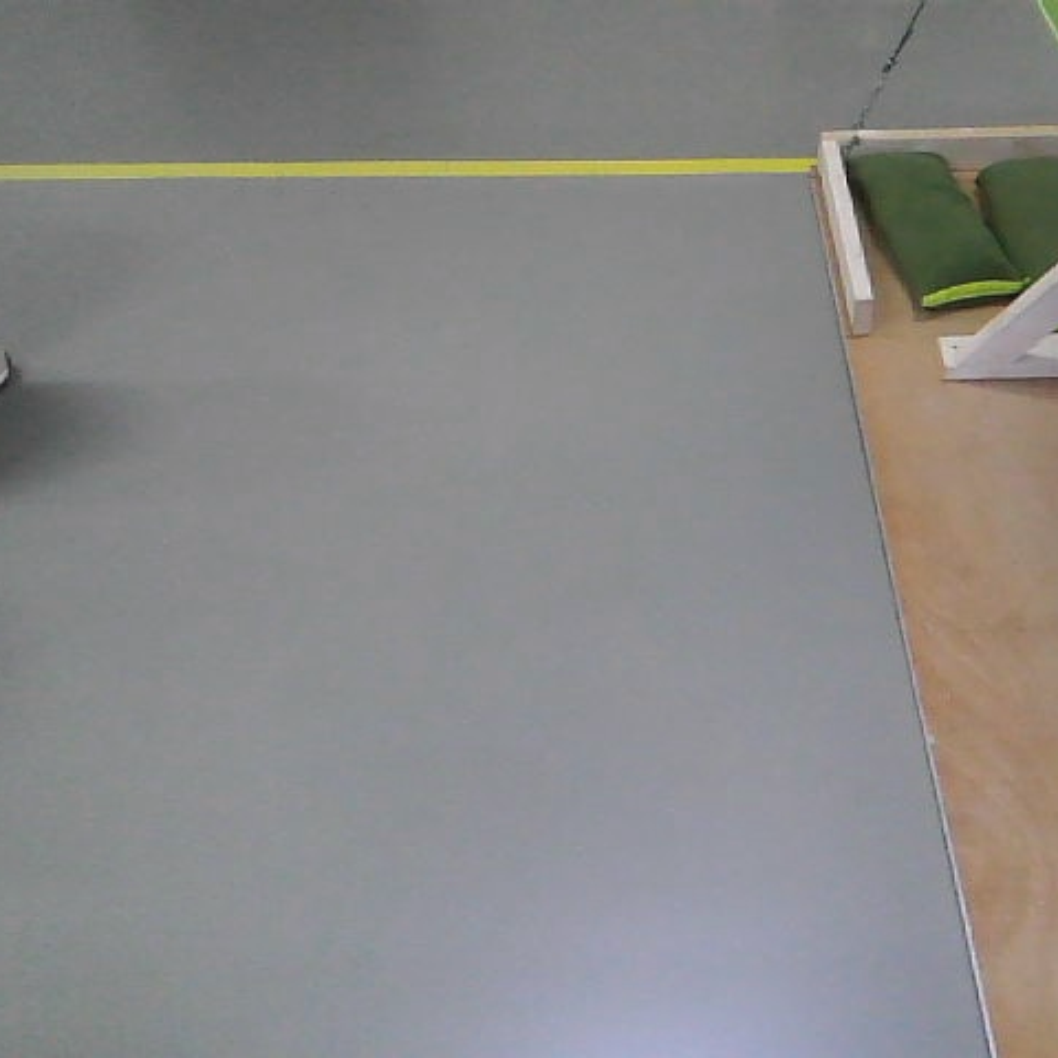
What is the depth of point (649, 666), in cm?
151.4
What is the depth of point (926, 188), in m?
2.077
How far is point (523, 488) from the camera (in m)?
1.727
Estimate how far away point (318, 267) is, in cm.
213.3
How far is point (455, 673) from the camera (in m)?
1.505
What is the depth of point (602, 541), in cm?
166.0
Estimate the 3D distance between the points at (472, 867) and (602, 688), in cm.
29.3
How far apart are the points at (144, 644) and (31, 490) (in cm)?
40.3
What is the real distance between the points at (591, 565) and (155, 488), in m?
0.743
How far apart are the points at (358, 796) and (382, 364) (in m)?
0.844
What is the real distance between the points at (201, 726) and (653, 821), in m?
0.635
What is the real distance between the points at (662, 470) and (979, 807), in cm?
73.2
